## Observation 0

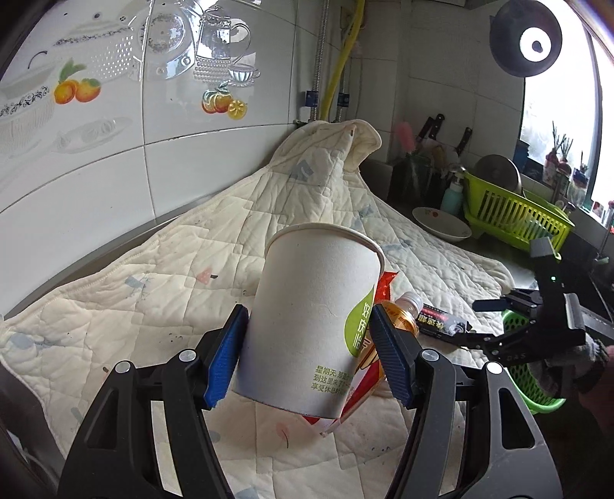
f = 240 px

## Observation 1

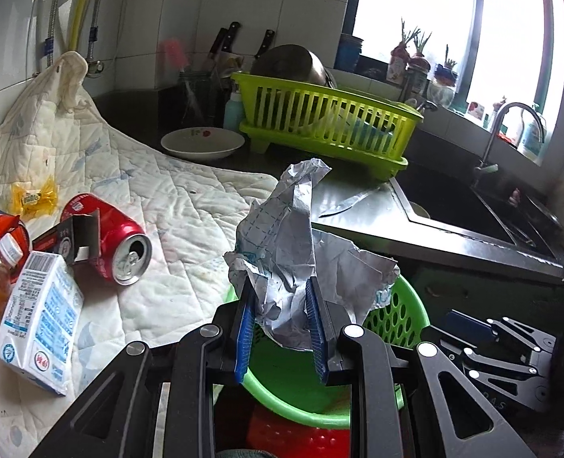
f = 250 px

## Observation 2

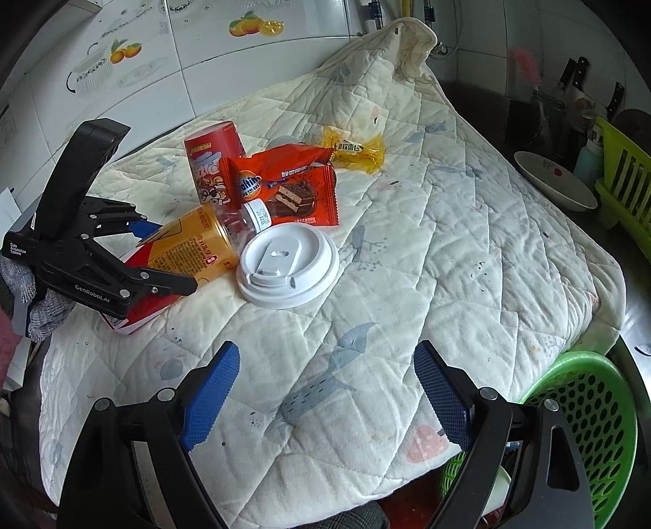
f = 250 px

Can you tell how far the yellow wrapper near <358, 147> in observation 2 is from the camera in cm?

30.7

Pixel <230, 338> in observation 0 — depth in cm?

8.6

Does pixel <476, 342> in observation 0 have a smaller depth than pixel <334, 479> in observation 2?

no

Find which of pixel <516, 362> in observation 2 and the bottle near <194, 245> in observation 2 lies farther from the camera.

bottle near <194, 245> in observation 2

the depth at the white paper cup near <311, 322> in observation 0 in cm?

8.8

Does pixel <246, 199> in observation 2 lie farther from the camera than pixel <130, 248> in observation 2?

no

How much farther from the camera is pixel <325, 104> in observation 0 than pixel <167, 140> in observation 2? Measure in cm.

20.7

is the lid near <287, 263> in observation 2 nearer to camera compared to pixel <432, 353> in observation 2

no

